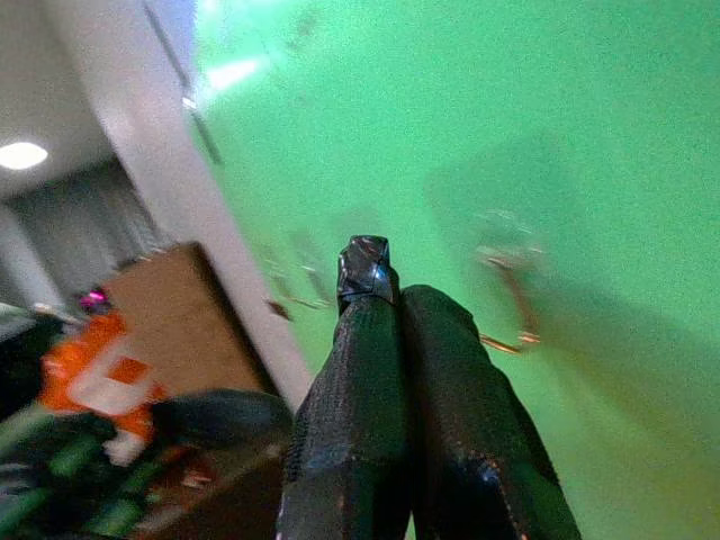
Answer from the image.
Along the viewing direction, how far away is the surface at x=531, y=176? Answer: 4.1 in
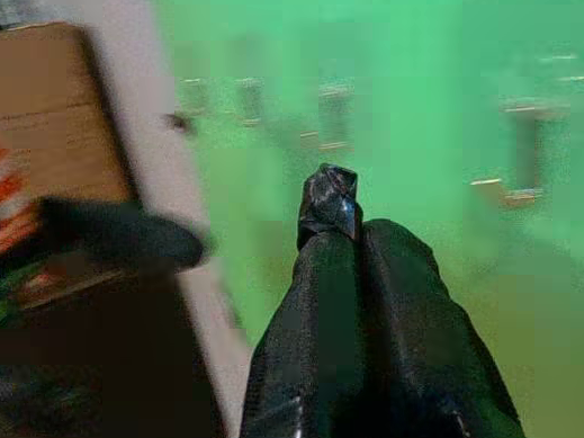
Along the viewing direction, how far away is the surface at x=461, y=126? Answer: 5.1 in
